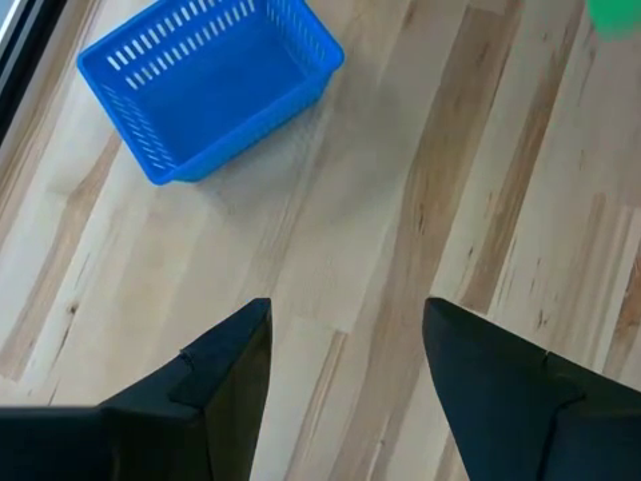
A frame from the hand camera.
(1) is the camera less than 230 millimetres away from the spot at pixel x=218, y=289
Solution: No.
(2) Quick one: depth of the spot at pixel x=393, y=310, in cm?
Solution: 31.7
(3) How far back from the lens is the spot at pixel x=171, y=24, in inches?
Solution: 12.4
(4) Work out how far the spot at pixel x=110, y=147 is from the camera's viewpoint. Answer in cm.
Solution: 34.2
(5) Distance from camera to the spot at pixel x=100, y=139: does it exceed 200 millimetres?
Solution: Yes.
